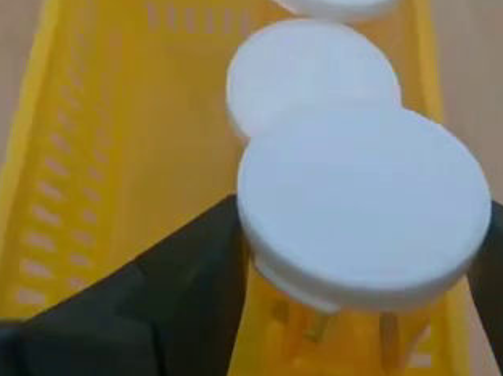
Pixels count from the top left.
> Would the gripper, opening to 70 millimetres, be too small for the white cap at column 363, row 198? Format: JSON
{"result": false}
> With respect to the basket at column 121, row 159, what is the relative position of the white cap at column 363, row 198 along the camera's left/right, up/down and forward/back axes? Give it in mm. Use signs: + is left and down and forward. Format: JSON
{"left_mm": -75, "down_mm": 4, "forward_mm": -94}
